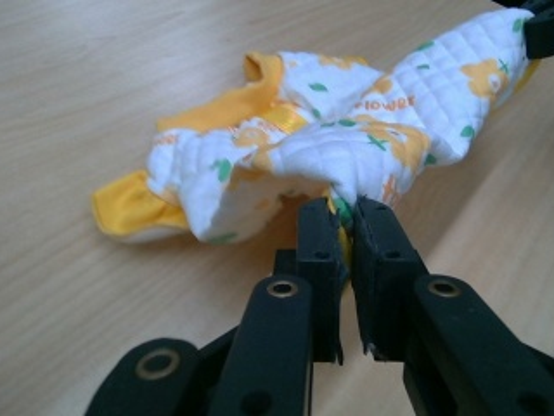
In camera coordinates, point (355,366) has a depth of 18 cm.
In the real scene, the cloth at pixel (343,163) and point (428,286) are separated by 6 cm, point to point.
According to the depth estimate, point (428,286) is 7 cm from the camera.
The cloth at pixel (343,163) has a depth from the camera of 12 cm.
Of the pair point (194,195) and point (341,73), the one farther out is point (341,73).
